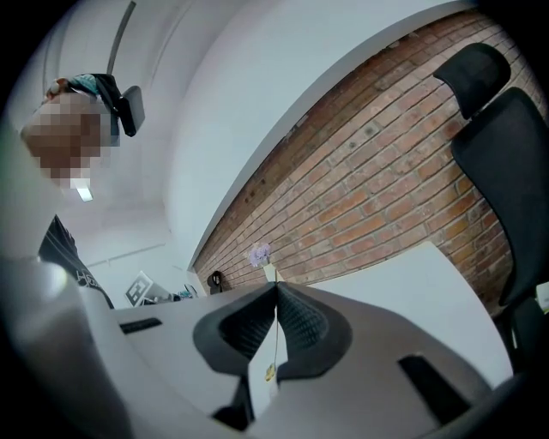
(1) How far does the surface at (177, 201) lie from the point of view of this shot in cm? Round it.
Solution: approx. 152 cm
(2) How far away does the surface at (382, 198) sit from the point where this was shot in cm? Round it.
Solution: approx. 40 cm
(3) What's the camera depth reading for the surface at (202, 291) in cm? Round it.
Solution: approx. 210 cm
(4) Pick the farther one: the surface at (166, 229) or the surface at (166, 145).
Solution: the surface at (166, 229)
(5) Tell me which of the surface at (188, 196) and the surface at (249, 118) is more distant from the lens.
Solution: the surface at (188, 196)
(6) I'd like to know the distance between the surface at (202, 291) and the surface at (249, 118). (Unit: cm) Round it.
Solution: approx. 277 cm
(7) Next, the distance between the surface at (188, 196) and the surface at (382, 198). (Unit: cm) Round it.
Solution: approx. 155 cm
